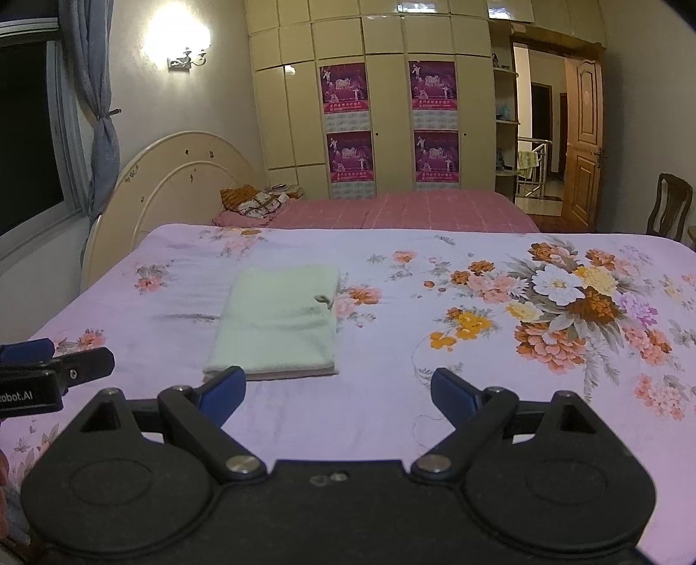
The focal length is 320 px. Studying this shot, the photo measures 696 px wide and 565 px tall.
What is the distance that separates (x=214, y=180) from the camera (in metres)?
1.94

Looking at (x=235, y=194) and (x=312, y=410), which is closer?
(x=312, y=410)

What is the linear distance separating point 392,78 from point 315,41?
2.449 feet

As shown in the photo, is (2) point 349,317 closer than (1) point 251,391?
No

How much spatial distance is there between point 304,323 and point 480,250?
0.46 meters

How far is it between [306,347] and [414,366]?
160 millimetres

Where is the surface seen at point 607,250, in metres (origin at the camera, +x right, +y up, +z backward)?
(0.709, 0.128, -0.661)

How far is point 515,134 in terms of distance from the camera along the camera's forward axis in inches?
103.70

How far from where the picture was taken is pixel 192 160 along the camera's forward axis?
167.5 centimetres

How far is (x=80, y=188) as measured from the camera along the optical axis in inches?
39.14

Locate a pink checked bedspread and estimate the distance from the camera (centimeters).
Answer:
(405, 211), 189.9 centimeters

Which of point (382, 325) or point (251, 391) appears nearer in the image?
point (251, 391)

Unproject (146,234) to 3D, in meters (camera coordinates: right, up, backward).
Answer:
(-0.984, 0.316, -1.373)

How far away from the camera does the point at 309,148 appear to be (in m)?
2.68

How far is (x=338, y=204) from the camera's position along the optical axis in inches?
88.32

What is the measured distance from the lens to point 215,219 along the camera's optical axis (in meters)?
1.95

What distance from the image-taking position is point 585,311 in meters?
0.48

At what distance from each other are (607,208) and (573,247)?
2813 mm
